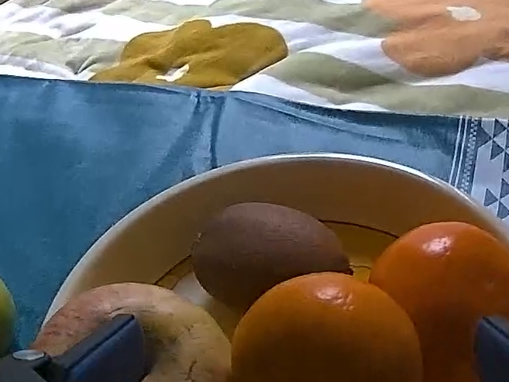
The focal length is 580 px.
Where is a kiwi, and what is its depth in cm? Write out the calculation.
Location: (270, 250)
Edge pixels: (194, 276), (325, 226)
Apparent size = sqrt((325 - 194)**2 + (276 - 226)**2) = 140 px
True size ~ 5.9 cm
Distance from the camera = focal length * true size / apparent size = 580 * 5.9 / 140 = 24.4 cm
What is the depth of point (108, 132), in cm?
36.2
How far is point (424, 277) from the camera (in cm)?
19.4
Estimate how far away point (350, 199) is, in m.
0.267
